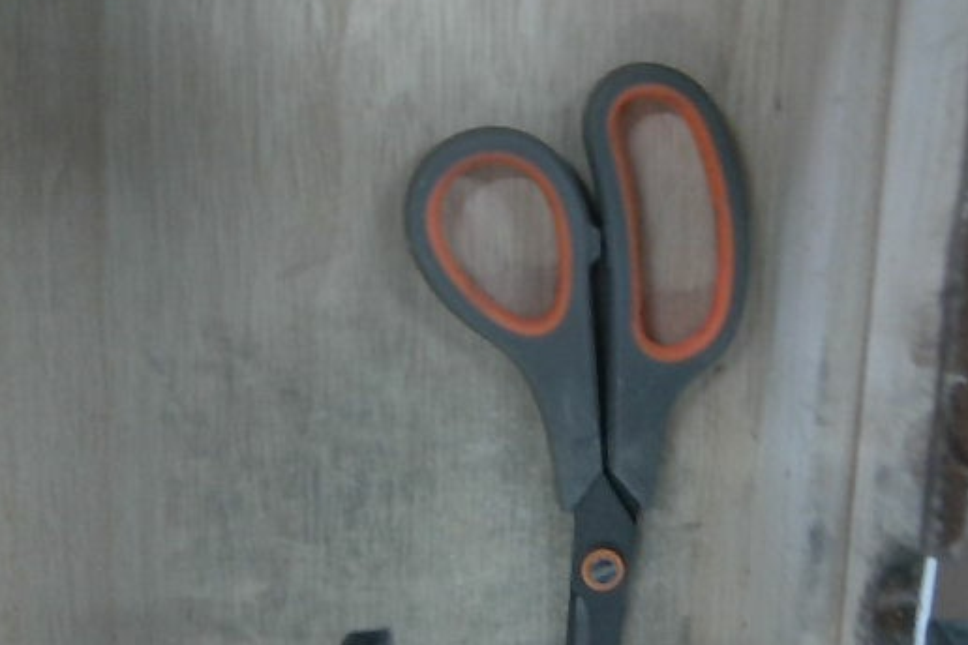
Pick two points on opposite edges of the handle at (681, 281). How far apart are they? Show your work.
Actual span ≈ 3.3 cm
Endpoints: (607, 287), (745, 277)
Apparent span = √((745 - 607)² + (287 - 277)²) = 138 px
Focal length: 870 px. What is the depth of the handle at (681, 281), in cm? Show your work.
Depth = focal length · actual span / apparent span = 870 · 3.3 / 138 = 20.8 cm
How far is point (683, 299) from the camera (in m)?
0.211
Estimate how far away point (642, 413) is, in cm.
20.7
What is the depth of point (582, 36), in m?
0.194
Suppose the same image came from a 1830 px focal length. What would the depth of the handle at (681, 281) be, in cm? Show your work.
Depth = focal length · actual span / apparent span = 1830 · 3.3 / 138 = 43.8 cm
